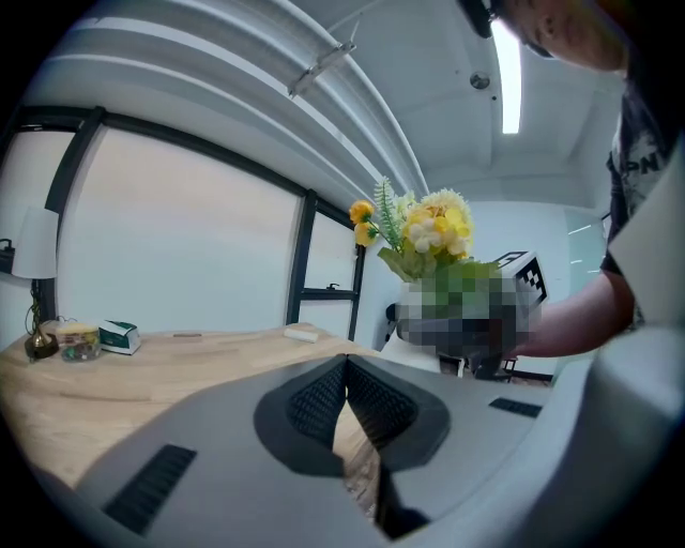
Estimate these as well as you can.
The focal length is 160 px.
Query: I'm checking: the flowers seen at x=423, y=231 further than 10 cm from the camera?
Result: Yes
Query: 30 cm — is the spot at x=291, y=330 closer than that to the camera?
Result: No
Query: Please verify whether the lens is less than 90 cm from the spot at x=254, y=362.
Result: Yes
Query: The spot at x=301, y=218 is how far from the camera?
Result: 122.9 cm
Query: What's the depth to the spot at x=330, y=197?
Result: 131.4 cm
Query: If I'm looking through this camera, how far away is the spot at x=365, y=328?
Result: 182.3 cm
